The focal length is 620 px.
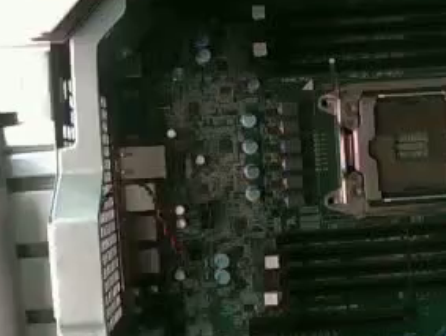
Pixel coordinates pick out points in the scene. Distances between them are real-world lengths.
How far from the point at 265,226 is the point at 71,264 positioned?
6.64 inches

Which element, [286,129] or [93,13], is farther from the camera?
[286,129]

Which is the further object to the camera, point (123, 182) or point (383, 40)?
point (383, 40)

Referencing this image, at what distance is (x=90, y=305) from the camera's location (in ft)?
0.674

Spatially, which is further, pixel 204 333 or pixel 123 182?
pixel 204 333

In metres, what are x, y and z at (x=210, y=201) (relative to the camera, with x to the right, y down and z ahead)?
(-0.007, 0.019, 0.357)

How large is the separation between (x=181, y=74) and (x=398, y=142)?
12.9 centimetres

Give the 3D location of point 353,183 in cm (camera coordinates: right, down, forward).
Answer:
(7.5, 0.9, 35.2)

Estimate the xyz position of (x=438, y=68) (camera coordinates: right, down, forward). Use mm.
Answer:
(125, -57, 354)

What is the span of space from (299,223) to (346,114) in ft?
0.221

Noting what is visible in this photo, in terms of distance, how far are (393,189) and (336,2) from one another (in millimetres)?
112

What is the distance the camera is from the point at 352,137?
1.151ft

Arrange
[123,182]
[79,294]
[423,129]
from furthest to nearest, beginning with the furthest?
1. [423,129]
2. [123,182]
3. [79,294]

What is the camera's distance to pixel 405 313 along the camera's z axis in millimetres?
355

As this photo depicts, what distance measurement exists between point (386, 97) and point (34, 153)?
212mm

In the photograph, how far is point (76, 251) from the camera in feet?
0.673

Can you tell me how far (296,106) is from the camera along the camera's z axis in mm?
350

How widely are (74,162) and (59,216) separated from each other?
0.023 m

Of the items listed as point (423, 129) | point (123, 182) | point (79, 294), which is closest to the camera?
point (79, 294)

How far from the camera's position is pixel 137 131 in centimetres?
35.0

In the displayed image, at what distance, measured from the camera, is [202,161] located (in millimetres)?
349

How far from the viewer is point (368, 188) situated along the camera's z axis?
35.0 cm

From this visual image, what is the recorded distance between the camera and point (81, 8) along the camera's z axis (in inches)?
8.36
